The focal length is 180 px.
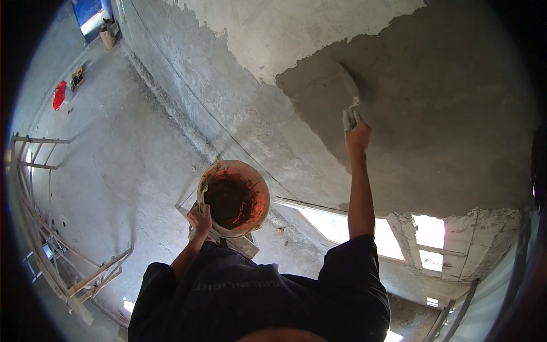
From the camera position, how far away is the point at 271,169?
1493mm

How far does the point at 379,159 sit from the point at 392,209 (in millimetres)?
347

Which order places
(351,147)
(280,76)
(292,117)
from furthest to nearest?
(292,117), (280,76), (351,147)

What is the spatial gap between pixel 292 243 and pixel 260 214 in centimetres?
258.8

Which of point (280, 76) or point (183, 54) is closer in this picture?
point (280, 76)

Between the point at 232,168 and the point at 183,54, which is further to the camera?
the point at 183,54

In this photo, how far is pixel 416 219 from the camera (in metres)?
0.759

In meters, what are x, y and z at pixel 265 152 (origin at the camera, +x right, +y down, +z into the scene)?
(-0.083, -0.135, 1.324)

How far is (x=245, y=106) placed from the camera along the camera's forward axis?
1012 mm

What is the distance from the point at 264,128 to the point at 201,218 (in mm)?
711

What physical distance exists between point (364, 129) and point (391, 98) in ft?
0.443

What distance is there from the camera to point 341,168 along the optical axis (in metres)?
0.861

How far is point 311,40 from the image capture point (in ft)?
1.385

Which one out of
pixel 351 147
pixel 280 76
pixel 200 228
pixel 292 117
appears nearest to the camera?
pixel 351 147

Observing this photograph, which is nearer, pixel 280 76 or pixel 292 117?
pixel 280 76

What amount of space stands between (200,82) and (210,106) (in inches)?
9.95

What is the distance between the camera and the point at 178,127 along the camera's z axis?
89.07 inches

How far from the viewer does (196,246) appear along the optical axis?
0.451 metres

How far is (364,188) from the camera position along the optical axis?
0.415m

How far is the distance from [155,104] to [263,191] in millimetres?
2417

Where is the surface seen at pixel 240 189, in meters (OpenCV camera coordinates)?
(-0.162, 0.082, 0.774)

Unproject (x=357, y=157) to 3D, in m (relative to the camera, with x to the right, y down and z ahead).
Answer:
(0.214, -0.034, 0.430)

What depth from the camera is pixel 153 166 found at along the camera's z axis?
2028 millimetres
